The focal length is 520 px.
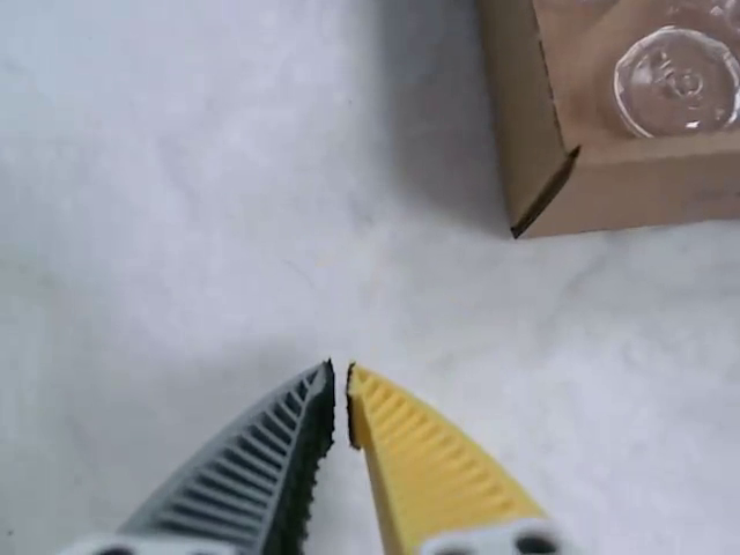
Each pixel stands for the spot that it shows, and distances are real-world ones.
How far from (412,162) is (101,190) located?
0.119 metres

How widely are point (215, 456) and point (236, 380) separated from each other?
0.086 m

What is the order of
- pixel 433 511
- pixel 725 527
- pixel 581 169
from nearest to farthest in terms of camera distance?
1. pixel 433 511
2. pixel 581 169
3. pixel 725 527

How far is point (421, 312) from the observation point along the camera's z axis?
0.600 feet

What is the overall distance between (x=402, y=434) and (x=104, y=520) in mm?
126

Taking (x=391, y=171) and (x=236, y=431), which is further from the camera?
(x=391, y=171)

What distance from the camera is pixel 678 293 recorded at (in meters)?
0.180

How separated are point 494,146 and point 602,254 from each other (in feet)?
0.181

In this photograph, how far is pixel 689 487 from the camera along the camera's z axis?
0.547ft

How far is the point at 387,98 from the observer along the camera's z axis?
0.200m

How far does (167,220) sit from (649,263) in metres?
0.174

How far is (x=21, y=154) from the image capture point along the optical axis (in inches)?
8.04

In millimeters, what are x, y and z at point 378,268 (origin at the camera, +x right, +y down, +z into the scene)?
(3, -4, 187)

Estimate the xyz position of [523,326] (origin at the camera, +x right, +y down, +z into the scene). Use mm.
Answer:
(52, 16, 180)

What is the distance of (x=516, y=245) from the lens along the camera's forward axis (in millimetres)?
186

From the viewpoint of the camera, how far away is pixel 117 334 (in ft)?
0.617

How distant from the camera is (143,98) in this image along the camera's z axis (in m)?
0.207

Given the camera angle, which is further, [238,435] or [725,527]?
[725,527]

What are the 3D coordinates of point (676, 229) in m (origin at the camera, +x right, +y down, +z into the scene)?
(0.107, -0.018, 0.183)

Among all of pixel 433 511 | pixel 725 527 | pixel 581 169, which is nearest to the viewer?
pixel 433 511

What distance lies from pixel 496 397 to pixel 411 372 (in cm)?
3.0

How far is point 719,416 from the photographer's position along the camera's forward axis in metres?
0.171

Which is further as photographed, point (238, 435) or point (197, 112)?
point (197, 112)
